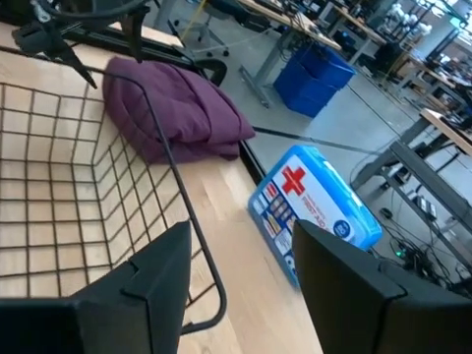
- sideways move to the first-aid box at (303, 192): Right 110 millimetres
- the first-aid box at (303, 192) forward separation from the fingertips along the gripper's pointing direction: 286 millimetres
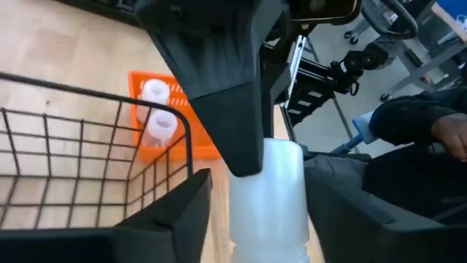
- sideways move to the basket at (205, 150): Left 50 millimetres
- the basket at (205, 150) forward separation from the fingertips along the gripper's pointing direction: 184 millimetres
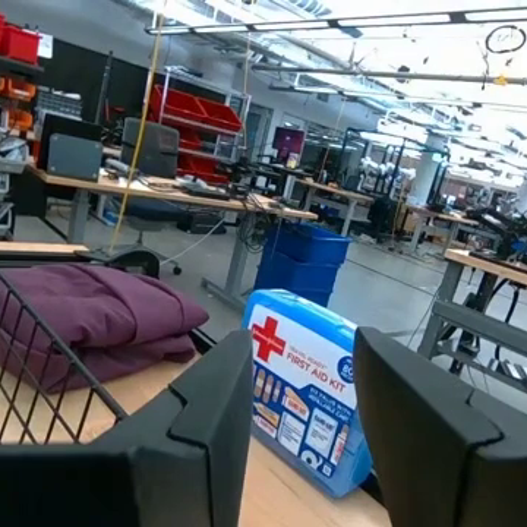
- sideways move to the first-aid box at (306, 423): Right 33 millimetres
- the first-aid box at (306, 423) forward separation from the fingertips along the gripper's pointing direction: 237 millimetres
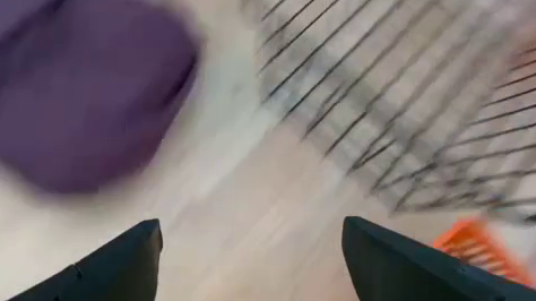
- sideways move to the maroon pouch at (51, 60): Left 143 millimetres
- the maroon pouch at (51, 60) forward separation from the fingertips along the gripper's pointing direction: 200 millimetres
